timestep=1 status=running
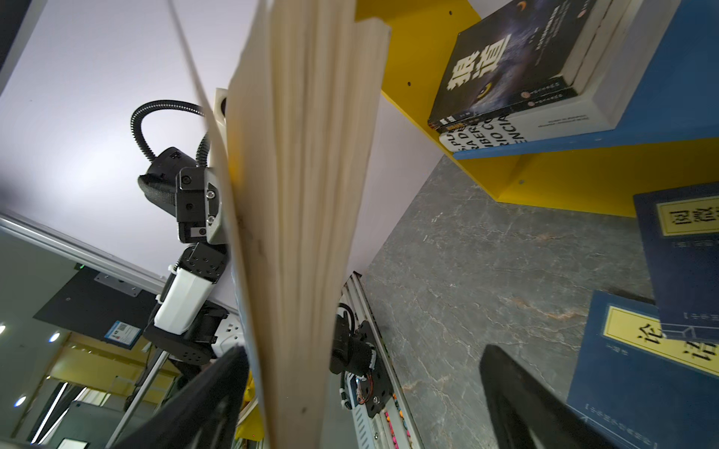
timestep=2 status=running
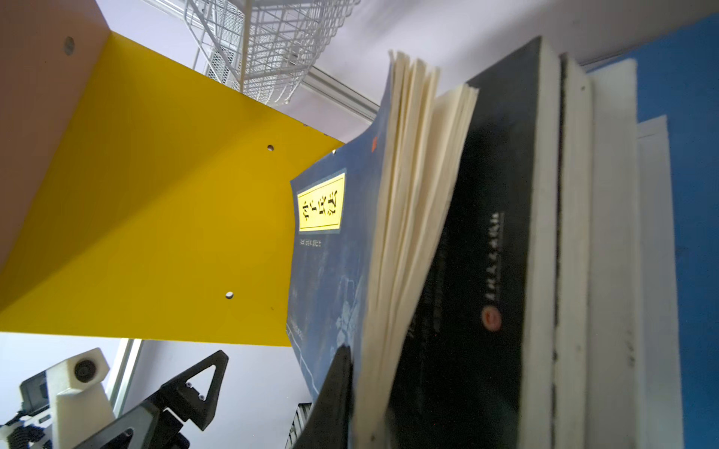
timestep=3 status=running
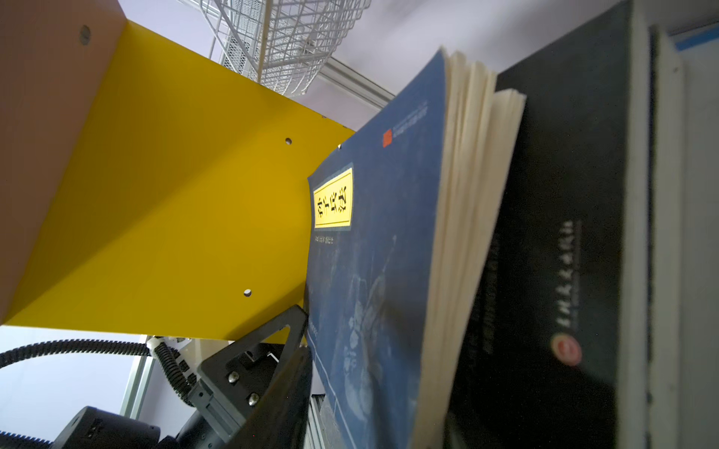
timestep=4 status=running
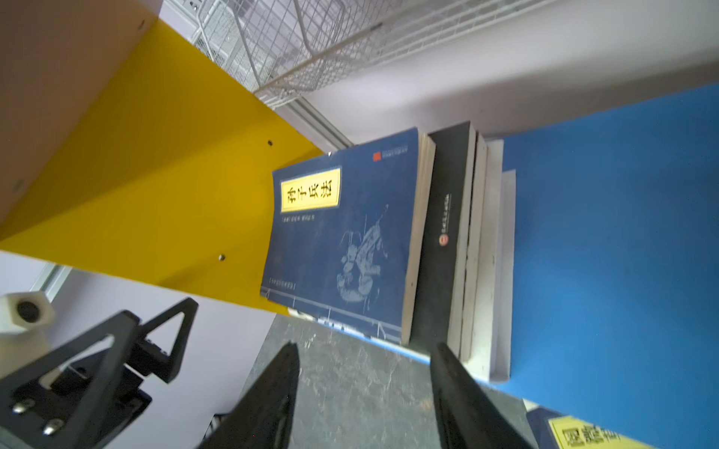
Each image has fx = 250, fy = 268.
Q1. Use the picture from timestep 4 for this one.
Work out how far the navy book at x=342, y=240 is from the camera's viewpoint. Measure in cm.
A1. 20.2 centimeters

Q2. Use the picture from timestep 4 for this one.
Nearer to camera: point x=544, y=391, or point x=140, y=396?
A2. point x=544, y=391

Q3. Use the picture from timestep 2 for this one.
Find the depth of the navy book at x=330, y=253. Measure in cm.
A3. 15.3 centimeters

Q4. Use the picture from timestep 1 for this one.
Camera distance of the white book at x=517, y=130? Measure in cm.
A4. 30.0 centimeters

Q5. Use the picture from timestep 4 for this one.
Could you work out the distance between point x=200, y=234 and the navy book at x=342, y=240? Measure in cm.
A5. 14.0 centimeters

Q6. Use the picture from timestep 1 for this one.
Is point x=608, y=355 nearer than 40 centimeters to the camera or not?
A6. yep

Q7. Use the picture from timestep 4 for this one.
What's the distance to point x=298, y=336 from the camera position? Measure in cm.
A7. 53.8 centimeters

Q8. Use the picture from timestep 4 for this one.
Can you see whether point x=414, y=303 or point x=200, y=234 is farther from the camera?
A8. point x=200, y=234

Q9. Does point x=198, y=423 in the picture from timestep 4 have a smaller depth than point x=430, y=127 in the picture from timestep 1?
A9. nope

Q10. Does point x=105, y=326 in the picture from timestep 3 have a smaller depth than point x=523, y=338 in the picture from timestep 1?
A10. yep

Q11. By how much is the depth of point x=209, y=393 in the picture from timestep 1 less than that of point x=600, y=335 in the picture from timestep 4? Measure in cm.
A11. 7.6 centimeters

